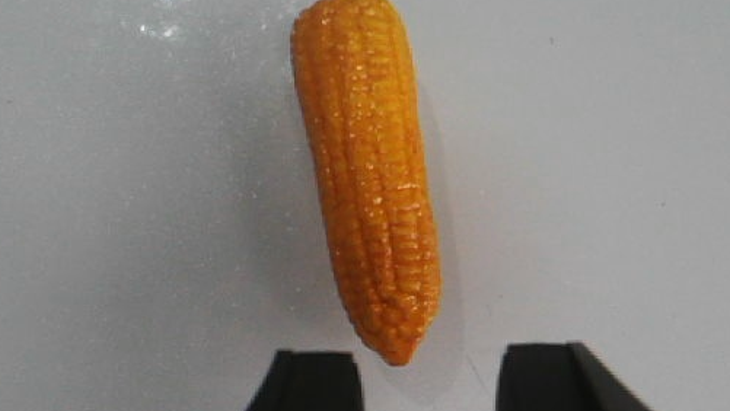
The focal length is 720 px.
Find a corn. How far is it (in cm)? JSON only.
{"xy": [351, 54], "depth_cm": 24.7}
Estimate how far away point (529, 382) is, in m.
0.10
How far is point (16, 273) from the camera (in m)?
0.27
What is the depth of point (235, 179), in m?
0.28
